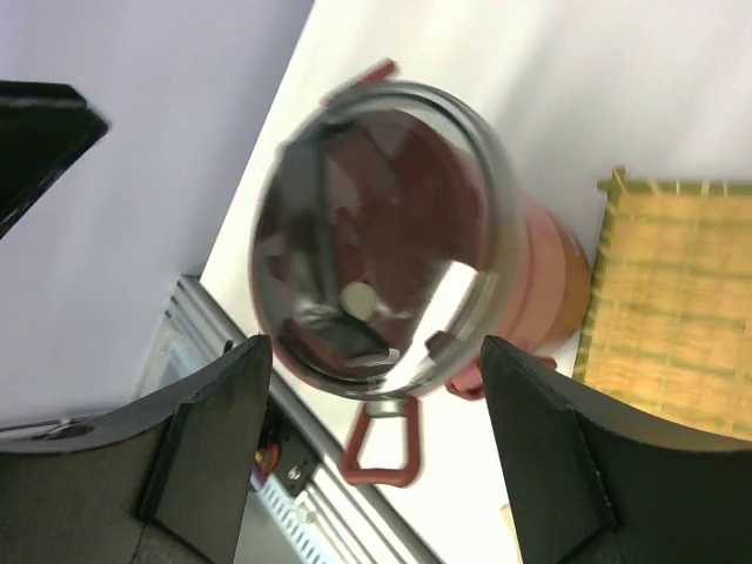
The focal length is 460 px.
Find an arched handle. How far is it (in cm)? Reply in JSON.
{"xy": [403, 476], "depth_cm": 17.4}
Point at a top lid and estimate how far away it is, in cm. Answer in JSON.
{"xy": [390, 228], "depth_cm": 20.8}
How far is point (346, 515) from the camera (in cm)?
51.3
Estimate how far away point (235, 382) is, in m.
0.11
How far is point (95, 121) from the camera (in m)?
0.18
